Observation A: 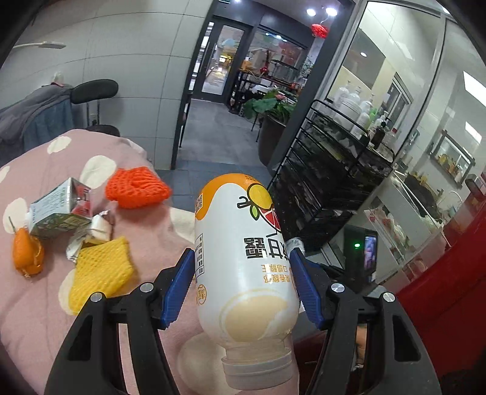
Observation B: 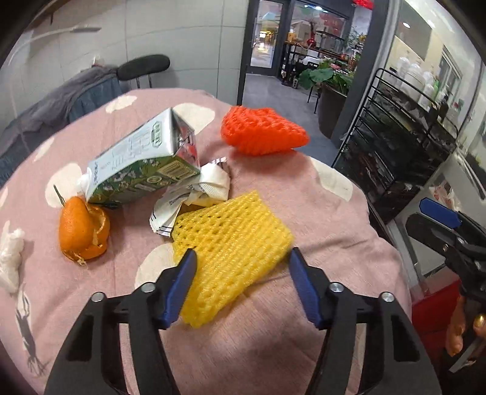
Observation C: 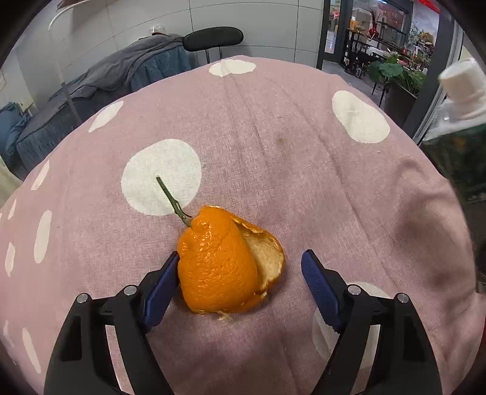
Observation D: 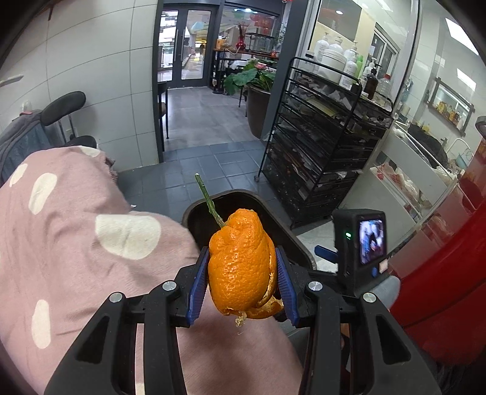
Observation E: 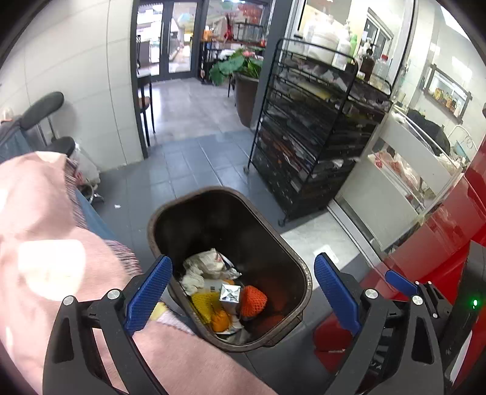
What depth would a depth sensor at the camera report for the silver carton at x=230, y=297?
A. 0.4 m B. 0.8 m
A. 0.4 m
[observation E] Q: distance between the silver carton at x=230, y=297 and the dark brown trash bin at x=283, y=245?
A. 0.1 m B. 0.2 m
B. 0.2 m
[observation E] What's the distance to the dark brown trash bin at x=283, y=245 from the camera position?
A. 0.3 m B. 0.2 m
A. 0.3 m
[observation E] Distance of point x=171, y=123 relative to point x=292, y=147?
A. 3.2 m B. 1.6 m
B. 1.6 m
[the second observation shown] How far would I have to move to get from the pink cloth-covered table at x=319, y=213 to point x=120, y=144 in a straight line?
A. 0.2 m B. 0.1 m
A. 0.2 m
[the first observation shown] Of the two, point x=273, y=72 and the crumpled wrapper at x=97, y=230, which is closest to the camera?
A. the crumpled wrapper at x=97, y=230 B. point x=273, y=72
A. the crumpled wrapper at x=97, y=230
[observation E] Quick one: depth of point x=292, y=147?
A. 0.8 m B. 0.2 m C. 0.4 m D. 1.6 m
A. 0.8 m
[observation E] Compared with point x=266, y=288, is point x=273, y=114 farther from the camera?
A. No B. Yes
B. Yes
